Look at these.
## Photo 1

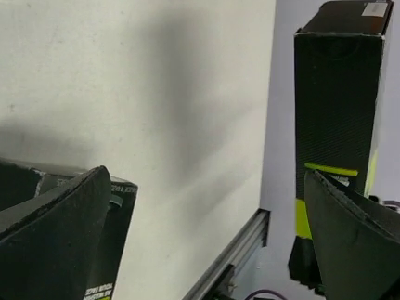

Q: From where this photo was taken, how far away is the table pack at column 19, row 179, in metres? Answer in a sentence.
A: It's 0.210 m away.
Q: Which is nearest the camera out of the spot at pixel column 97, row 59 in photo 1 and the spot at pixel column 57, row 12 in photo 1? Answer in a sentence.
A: Pretty sure it's the spot at pixel column 57, row 12 in photo 1.
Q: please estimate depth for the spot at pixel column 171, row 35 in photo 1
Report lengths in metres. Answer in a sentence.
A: That's 0.387 m.
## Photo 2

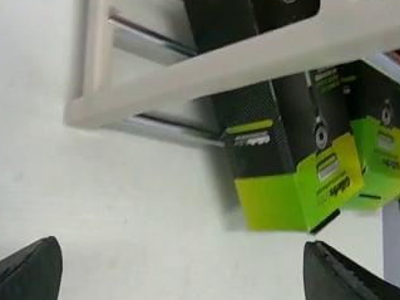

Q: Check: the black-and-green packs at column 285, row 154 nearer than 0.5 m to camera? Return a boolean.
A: true
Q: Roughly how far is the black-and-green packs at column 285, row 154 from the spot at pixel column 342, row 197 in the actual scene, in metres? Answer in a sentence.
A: I get 0.078 m.
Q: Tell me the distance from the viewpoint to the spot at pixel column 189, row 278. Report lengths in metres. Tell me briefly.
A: 0.368 m.
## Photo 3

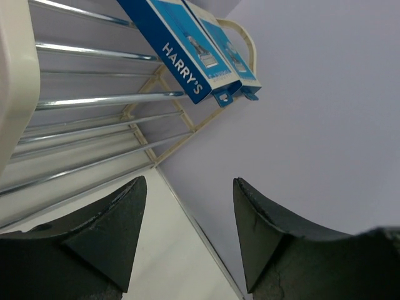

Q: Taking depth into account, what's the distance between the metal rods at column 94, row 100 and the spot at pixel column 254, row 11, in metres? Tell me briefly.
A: About 0.475 m, straight-line.
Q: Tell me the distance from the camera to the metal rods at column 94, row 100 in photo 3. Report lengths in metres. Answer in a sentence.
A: That's 0.212 m.
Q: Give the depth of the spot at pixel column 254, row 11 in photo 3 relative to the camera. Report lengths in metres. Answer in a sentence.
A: The spot at pixel column 254, row 11 in photo 3 sits about 0.540 m away.
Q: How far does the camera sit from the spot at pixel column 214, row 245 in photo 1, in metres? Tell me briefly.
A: Approximately 0.616 m.
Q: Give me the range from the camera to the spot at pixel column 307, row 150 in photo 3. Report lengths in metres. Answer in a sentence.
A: Its depth is about 0.563 m.
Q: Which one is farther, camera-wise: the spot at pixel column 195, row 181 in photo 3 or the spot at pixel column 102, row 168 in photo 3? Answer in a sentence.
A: The spot at pixel column 195, row 181 in photo 3 is more distant.
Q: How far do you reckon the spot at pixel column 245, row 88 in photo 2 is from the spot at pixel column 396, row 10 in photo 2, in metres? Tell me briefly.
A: 0.183 m or so.
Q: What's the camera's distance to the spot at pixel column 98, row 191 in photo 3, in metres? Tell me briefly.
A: Depth: 0.562 m.
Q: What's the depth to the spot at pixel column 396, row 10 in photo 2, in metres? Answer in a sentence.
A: It's 0.166 m away.
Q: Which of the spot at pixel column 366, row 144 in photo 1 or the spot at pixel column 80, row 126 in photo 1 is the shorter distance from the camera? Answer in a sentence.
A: It looks like the spot at pixel column 366, row 144 in photo 1 is nearer.
